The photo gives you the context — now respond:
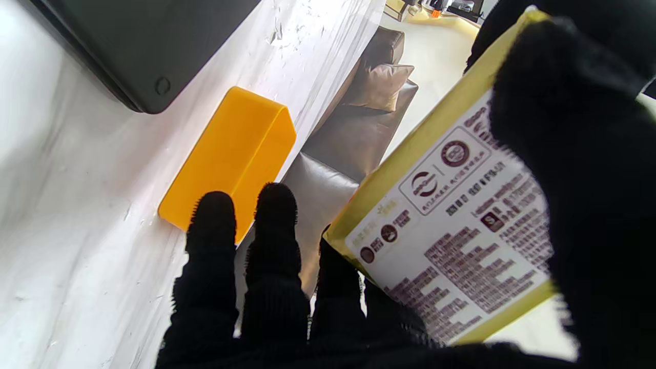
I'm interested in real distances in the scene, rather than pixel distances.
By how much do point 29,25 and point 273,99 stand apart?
0.295 meters

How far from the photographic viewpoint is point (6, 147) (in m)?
0.135

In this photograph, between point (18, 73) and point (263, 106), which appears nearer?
point (18, 73)

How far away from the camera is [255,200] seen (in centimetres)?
37.5

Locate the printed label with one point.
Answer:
(462, 226)

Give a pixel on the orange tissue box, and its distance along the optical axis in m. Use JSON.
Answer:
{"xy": [230, 159], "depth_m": 0.275}

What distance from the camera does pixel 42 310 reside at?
7.68 inches

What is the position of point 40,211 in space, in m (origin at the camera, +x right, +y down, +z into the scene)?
(-0.171, 0.016, 0.165)

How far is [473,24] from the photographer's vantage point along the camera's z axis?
94.2 centimetres

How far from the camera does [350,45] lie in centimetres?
68.6

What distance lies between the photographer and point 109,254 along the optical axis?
0.775 feet

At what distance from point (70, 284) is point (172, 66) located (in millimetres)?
183

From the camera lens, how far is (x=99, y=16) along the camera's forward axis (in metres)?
0.128

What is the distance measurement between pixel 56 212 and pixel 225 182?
12.2 centimetres

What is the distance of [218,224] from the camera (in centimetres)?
9.6

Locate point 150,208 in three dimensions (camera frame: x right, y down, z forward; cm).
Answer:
(-16.4, 2.2, 25.9)

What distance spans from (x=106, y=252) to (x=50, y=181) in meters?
0.093

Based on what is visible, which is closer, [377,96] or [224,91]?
[224,91]

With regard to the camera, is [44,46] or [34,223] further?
[34,223]
